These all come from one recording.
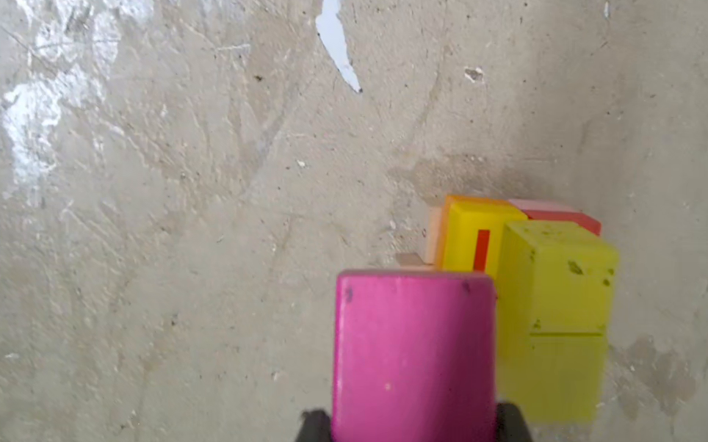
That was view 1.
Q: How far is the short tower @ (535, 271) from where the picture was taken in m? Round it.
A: 0.16 metres.
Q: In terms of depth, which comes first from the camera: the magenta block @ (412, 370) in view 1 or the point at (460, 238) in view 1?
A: The magenta block @ (412, 370) in view 1.
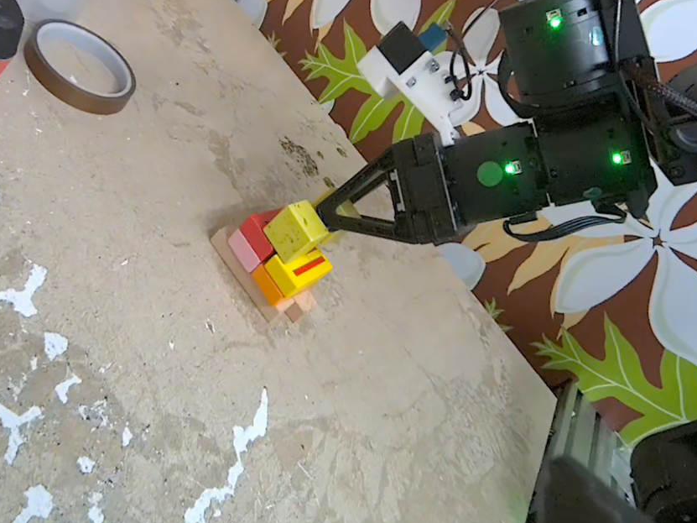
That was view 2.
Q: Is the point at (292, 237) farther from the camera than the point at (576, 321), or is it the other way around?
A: The point at (576, 321).
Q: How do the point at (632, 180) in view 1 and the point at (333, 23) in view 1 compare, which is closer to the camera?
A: The point at (333, 23) in view 1.
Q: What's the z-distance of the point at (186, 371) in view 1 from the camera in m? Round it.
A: 0.23 metres.
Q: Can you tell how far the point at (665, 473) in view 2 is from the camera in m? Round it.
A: 0.46 metres.
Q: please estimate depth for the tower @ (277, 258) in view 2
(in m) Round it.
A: 0.41 metres.
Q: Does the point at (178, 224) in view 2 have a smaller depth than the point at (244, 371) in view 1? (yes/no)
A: No.
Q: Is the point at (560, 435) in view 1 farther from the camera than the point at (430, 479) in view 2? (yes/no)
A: No.
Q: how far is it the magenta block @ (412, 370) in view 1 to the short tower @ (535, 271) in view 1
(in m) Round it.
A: 0.09 metres.
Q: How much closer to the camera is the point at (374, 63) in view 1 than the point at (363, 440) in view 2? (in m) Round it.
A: 0.23 metres.
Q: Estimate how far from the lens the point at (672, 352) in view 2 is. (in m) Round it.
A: 0.74 metres.
